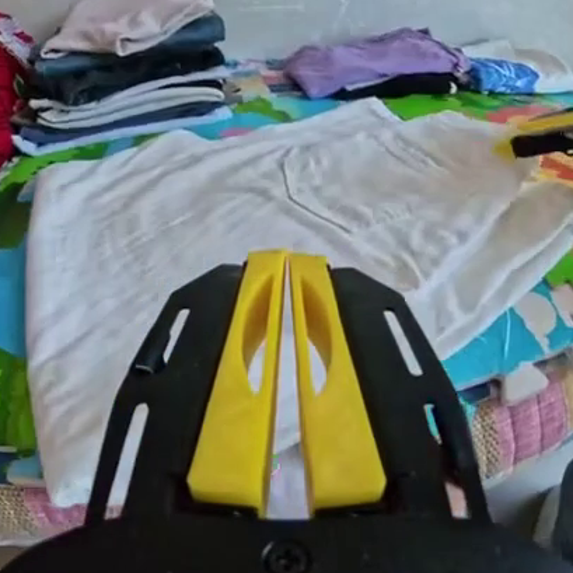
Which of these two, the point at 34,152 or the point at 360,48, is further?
the point at 360,48

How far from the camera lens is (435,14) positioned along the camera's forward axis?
3.786 ft

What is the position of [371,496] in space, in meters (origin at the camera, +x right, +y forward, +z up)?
(0.015, 0.063, -0.037)

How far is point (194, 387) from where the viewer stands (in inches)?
3.16

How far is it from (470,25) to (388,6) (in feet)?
1.21

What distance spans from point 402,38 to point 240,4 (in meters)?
0.52

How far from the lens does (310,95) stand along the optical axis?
0.88 metres

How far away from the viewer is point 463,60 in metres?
0.87

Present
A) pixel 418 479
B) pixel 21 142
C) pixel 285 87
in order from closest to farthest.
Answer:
pixel 418 479 < pixel 21 142 < pixel 285 87

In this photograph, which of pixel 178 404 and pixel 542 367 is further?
pixel 542 367

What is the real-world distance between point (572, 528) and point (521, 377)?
0.46 meters

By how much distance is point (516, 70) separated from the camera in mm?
941

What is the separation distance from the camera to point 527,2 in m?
1.15

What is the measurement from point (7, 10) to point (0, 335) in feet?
3.66

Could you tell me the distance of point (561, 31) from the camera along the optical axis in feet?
4.12

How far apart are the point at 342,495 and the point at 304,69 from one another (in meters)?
1.08

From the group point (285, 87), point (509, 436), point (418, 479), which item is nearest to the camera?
point (418, 479)

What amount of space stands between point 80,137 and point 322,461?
87.5 cm

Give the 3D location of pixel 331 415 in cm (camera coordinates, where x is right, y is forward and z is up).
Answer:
(0.9, 7.6, -2.5)

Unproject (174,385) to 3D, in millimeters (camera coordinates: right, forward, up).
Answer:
(-24, 80, -21)

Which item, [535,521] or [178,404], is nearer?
[178,404]

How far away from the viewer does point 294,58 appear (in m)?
1.05

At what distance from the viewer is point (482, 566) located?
0.152 ft
